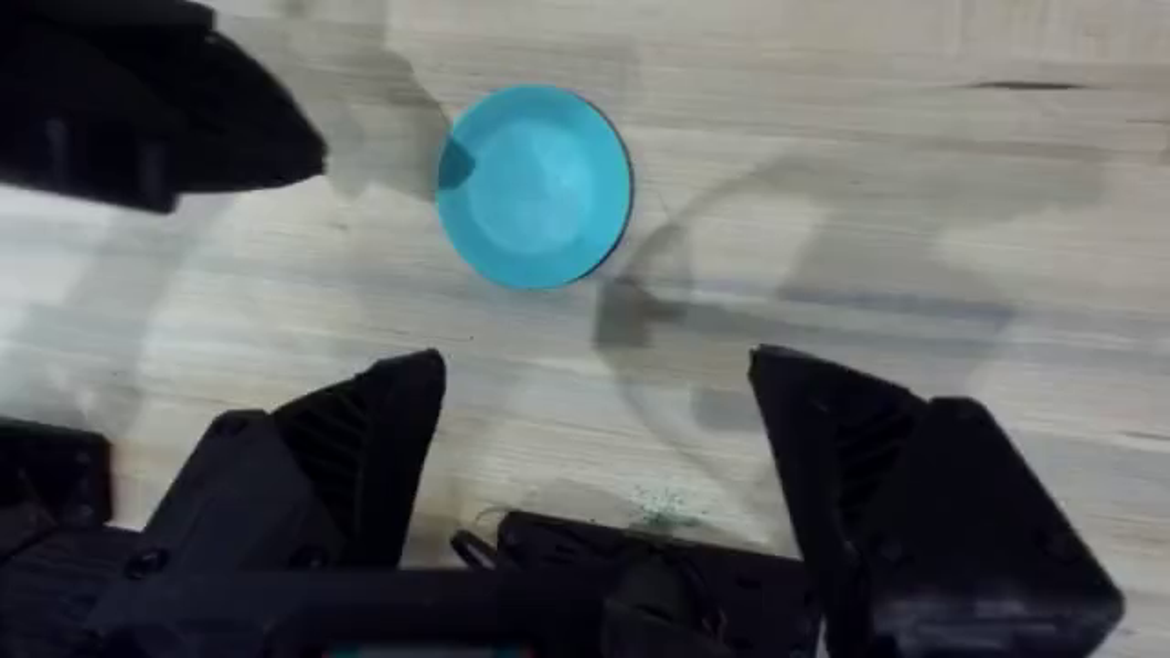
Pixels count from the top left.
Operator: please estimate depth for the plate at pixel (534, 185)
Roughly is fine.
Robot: 15 inches
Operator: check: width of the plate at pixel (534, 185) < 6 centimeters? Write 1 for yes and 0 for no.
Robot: 0
